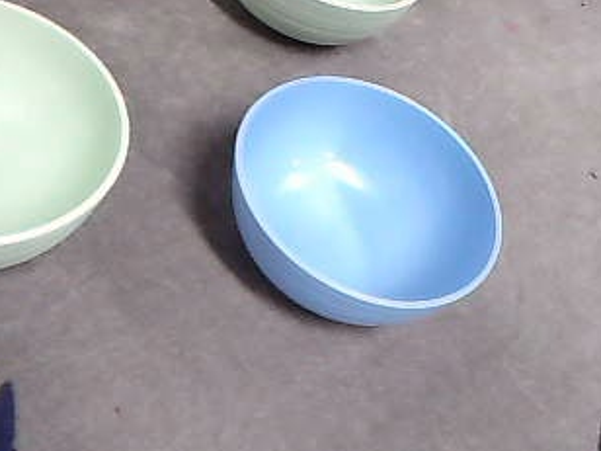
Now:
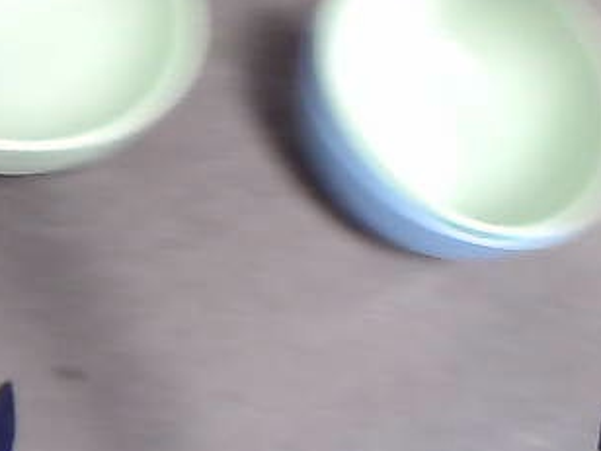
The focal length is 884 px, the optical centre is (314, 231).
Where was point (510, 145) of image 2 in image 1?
[426, 225]
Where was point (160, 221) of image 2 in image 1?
[103, 312]
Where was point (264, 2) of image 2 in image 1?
[198, 115]
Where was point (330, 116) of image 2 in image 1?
[250, 206]
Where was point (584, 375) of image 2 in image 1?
[512, 433]
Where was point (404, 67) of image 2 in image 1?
[327, 163]
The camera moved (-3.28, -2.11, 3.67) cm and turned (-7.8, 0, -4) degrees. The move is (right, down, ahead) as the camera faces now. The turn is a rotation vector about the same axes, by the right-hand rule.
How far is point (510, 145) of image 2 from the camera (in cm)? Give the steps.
In image 1: (426, 225)
Lens distortion: small
With the camera's turn undone = (426, 225) rotated by (7.8, 0, 4) degrees = (431, 112)
Disparity in x = 431 - 510 = -79 px
Pixels from centre = 431 - 314 = 117 px
Depth = (focal length * move right - pixels from centre * move ahead) / disparity = (884 * (-3.28) - 117 * 3.67) / (-79) = (-2899.52 - 429.39) / (-79) = -3328.91 / (-79) = 42.1 cm
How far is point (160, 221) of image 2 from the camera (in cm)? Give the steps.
In image 1: (103, 312)
Lens distortion: small
With the camera's turn undone = (103, 312) rotated by (7.8, 0, 4) degrees = (103, 177)
Disparity in x = 103 - 160 = -57 px
Pixels from centre = 103 - 314 = -211 px
Depth = (focal length * move right - pixels from centre * move ahead) / disparity = (884 * (-3.28) - (-211) * 3.67) / (-57) = (-2899.52 - (-774.37)) / (-57) = -2125.15 / (-57) = 37.3 cm
